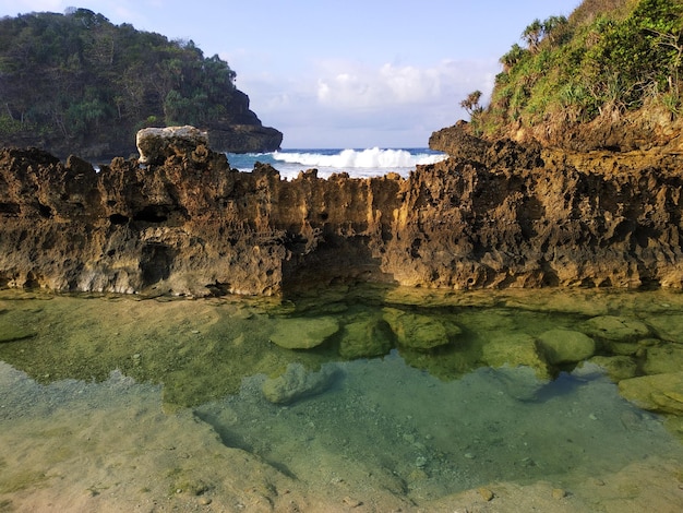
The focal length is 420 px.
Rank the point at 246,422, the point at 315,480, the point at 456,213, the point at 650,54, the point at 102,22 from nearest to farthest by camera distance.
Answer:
the point at 315,480 < the point at 246,422 < the point at 456,213 < the point at 650,54 < the point at 102,22

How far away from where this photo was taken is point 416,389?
186 inches

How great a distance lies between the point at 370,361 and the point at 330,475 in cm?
202

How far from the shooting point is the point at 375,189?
27.2 ft

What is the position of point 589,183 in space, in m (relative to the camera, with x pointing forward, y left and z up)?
(8.09, -4.78, 1.40)

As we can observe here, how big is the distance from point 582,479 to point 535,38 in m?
31.3

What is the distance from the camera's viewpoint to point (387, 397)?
179 inches

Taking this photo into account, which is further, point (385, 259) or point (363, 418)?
point (385, 259)

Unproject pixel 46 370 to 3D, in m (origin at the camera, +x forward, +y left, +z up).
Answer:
(4.94, 3.47, -1.34)

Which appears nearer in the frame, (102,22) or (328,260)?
(328,260)

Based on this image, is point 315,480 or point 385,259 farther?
point 385,259

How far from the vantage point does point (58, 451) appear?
11.6ft

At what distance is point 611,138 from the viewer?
1377 centimetres

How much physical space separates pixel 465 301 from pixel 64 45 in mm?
72147

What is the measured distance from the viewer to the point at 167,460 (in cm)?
344

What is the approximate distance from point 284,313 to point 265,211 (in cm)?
230

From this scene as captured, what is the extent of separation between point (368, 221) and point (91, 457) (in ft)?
19.9

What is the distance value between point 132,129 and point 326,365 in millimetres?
61653

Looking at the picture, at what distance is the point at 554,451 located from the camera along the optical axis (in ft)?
12.1

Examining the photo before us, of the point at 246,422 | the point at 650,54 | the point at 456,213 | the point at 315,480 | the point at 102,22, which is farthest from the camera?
the point at 102,22

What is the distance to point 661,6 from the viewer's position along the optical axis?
1293 centimetres

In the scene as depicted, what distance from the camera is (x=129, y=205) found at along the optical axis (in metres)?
8.05

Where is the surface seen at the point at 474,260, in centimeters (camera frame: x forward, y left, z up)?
(762, -240, -7)
